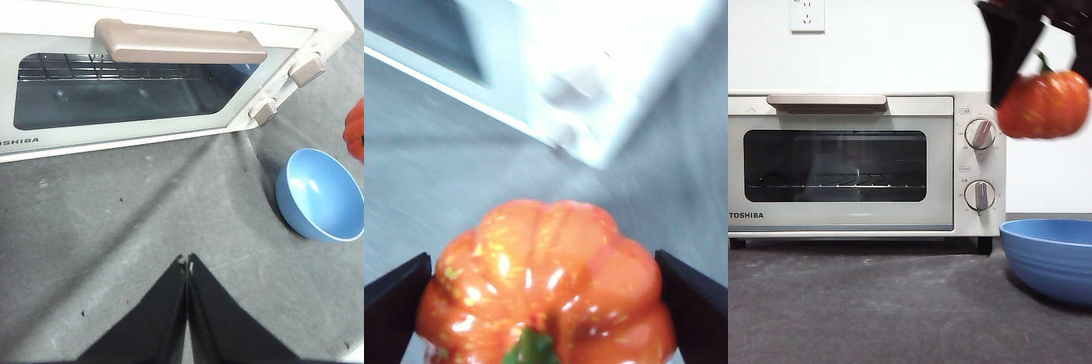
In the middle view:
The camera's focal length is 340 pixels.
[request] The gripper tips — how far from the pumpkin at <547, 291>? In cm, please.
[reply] 4.0
